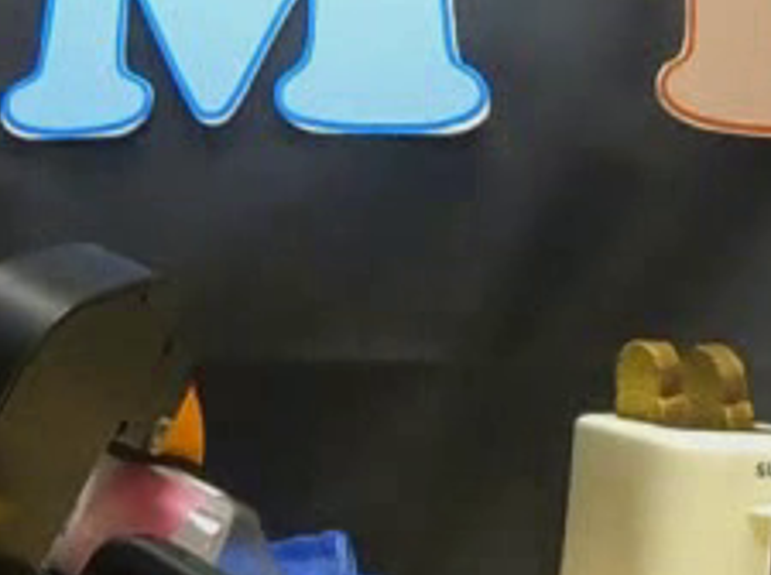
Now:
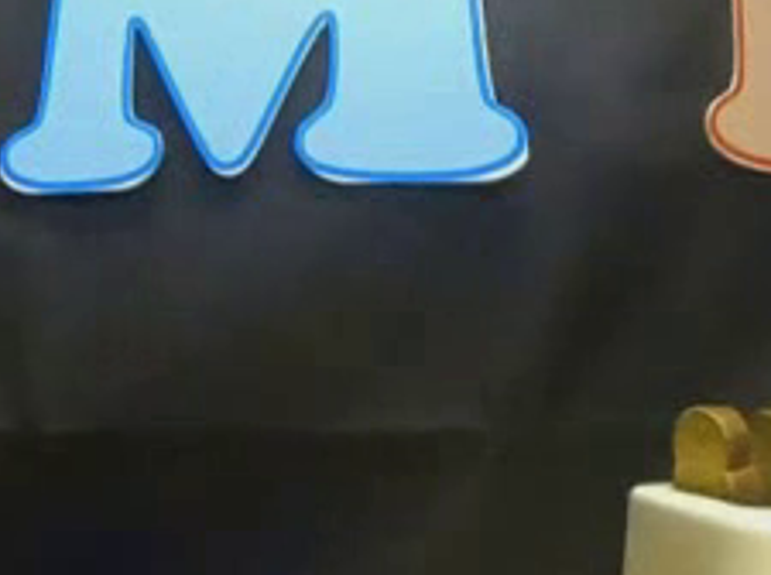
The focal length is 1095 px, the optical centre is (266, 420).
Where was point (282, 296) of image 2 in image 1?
[259, 235]
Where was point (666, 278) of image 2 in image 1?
[617, 228]
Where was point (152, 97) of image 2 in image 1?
[143, 52]
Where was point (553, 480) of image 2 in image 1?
[507, 410]
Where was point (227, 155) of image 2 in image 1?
[211, 106]
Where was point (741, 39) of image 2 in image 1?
[693, 8]
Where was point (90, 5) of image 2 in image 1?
out of view
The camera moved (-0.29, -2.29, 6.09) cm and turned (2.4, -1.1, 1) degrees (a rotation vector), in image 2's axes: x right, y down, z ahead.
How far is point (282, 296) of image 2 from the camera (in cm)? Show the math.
Same point in image 1: (259, 235)
Lens distortion: too large to triangulate
Depth by eye: about 70.8 cm
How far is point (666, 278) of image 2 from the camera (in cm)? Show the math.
Same point in image 1: (617, 228)
Lens distortion: too large to triangulate
Depth by eye: about 68.5 cm
